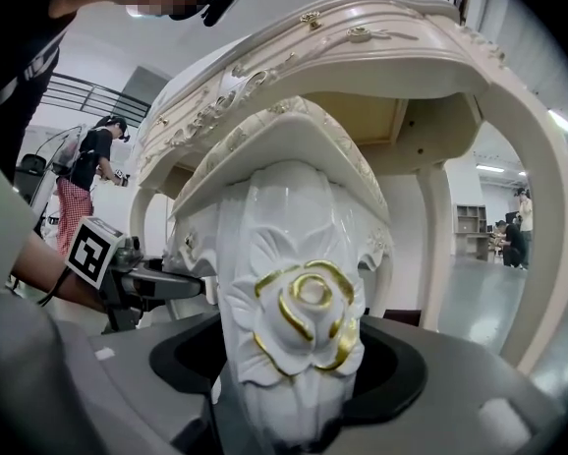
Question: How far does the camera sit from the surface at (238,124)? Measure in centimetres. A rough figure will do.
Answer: About 20 centimetres.

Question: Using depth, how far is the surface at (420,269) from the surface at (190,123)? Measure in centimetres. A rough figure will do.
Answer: Roughly 73 centimetres.

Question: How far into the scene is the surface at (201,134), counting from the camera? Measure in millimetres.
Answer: I'd say 211 millimetres.

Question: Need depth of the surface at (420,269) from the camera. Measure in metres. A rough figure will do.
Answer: I'd say 0.37 metres.

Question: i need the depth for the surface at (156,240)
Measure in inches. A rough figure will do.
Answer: Approximately 40 inches.

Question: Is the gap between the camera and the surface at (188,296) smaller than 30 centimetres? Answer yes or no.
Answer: Yes.

